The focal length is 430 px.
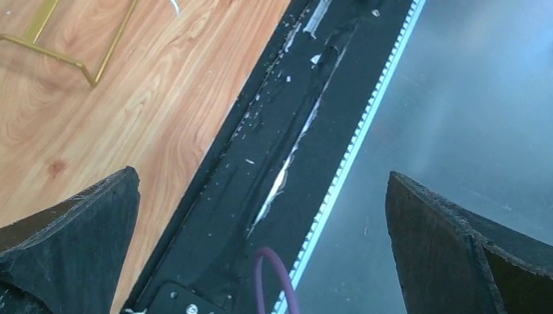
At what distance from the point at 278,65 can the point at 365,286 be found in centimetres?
25.5

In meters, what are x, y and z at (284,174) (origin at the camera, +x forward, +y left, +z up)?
(0.456, -0.009, -0.018)

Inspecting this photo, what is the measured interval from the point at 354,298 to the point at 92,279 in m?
0.388

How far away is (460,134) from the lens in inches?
21.09

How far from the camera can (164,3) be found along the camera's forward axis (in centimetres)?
45.3

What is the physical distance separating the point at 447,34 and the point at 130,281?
479 millimetres

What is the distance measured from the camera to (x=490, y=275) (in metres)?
0.084

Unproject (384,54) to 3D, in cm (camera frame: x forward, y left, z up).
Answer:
(52.4, -13.2, 12.5)

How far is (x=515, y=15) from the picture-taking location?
604 millimetres

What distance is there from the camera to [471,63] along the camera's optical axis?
562 mm

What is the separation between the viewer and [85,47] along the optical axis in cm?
42.0

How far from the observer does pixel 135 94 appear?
1.401ft

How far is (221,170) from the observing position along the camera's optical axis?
1.442ft

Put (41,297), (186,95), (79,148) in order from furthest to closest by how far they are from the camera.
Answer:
(186,95) > (79,148) > (41,297)

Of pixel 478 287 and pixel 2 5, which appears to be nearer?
pixel 478 287

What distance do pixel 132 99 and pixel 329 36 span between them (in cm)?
23.9

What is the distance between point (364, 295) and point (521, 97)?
344 millimetres

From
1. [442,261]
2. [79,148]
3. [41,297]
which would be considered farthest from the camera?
[79,148]

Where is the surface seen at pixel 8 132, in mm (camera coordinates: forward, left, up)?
(387, 246, 22)

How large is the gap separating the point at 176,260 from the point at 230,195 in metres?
0.080

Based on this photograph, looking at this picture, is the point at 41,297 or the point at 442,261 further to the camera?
the point at 442,261

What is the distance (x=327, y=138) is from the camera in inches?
18.91

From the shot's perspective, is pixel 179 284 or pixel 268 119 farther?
pixel 268 119
